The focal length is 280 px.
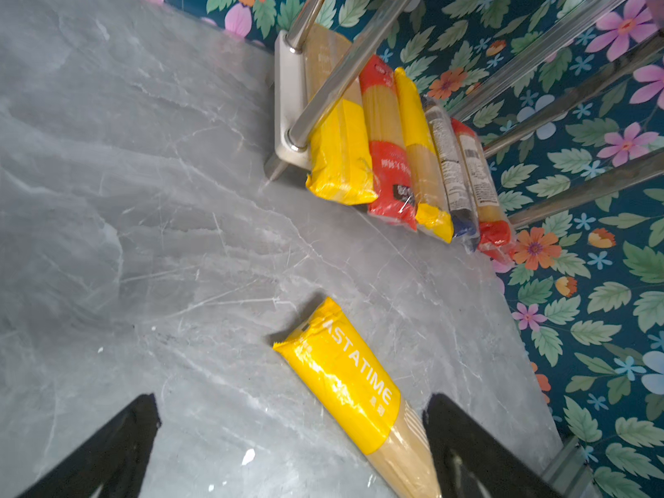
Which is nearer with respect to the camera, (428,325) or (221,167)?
(221,167)

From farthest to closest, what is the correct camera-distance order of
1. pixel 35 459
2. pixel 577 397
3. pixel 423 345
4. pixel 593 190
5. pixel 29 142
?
pixel 577 397 > pixel 593 190 > pixel 423 345 > pixel 29 142 > pixel 35 459

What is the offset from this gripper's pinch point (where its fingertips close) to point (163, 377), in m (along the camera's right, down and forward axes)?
(-0.131, 0.051, 0.125)

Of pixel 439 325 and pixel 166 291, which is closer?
pixel 166 291

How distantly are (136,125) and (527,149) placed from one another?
783 millimetres

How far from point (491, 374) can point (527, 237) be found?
33.5 centimetres

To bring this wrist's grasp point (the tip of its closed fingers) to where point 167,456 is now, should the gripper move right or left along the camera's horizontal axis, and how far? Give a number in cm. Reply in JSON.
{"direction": "left", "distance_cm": 11.8}

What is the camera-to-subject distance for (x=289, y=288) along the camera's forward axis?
1.077 feet

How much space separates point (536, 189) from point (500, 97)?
233 millimetres

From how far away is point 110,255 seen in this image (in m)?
0.223

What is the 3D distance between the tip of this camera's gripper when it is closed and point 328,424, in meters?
0.244

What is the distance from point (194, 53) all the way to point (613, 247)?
2.627 ft

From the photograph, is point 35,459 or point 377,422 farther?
point 377,422

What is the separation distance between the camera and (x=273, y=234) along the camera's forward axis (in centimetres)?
33.9

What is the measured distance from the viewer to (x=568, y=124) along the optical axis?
648mm

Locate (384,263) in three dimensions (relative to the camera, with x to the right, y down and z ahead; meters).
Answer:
(0.078, 0.022, 0.455)

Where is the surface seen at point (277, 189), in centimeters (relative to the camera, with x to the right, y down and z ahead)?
(-7.5, -7.4, 36.7)

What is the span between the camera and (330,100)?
0.883ft

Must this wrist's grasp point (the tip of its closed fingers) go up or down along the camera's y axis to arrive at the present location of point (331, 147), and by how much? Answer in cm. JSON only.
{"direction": "up", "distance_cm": 15.5}

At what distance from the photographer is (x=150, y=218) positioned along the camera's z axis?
0.254 m

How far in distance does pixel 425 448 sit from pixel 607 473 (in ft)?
1.819

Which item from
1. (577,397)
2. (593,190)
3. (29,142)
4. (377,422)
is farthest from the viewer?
(577,397)

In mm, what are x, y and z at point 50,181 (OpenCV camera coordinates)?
(-243, -54, 211)

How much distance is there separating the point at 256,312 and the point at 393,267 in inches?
9.88

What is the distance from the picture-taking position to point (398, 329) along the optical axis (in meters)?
0.424

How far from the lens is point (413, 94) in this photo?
47.8 cm

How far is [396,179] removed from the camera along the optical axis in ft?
1.184
